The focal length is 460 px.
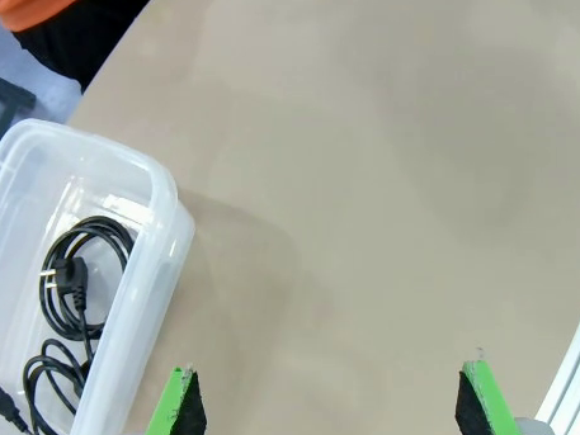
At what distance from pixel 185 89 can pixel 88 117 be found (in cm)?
13.1

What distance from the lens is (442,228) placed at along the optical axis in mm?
400

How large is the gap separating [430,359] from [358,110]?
0.247 metres

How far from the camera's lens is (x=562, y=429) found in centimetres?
45.0

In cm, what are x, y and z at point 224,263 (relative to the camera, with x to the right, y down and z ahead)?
(-6.3, 4.3, 43.2)

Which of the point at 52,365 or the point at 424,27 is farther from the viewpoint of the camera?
the point at 424,27

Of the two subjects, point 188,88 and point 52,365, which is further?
point 188,88

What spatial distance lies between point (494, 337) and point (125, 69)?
50.2cm

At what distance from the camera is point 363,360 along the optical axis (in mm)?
384

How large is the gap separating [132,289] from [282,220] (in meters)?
0.159

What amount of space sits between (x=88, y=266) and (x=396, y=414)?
337mm

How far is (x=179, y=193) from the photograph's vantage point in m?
0.460

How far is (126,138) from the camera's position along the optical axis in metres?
0.493

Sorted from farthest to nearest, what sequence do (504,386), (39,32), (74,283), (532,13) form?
(39,32)
(532,13)
(74,283)
(504,386)

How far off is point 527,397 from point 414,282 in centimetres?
14.9

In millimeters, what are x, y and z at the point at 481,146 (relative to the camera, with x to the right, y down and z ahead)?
(182, -71, 412)

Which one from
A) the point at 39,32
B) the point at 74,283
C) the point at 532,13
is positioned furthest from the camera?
the point at 39,32

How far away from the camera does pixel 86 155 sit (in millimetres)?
395

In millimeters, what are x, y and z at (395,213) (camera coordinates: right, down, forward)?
(96, -4, 412)

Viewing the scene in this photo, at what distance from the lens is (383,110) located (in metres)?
0.440

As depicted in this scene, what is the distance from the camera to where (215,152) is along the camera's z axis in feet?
1.524

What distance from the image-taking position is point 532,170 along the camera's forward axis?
396 mm

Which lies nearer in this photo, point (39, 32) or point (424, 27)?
point (424, 27)
